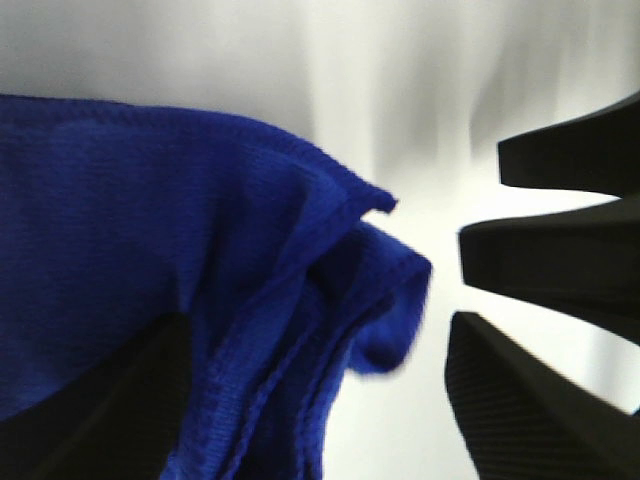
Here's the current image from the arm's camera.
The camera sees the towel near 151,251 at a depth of 0.119 m.
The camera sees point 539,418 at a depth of 0.079 m.
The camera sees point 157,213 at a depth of 0.118 m.
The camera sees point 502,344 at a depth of 0.100 m.
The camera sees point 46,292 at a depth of 0.110 m.
